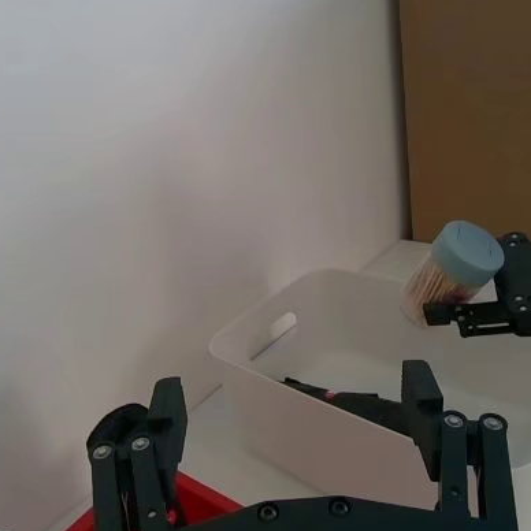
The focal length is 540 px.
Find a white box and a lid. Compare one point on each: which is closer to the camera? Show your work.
White box: pixel (333, 330), depth: about 63.4 cm
Lid: pixel (467, 252), depth: about 39.0 cm
Comparison: 39.0 < 63.4
Closer: lid
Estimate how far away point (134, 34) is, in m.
0.501
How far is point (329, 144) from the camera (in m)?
0.748
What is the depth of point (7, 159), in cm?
42.5
